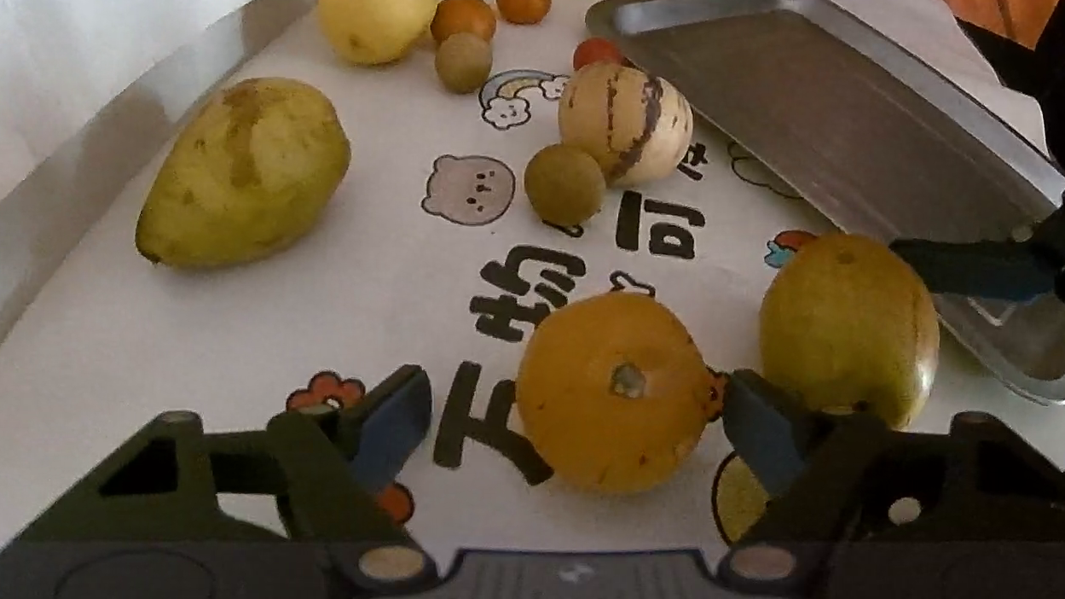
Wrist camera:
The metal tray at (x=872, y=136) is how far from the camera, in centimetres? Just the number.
30.4

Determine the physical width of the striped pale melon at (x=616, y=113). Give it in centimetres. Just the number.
4.9

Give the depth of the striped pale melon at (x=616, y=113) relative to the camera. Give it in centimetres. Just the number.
21.1

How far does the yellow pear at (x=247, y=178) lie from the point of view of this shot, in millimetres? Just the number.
158

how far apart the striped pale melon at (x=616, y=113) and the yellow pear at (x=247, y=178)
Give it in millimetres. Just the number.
120

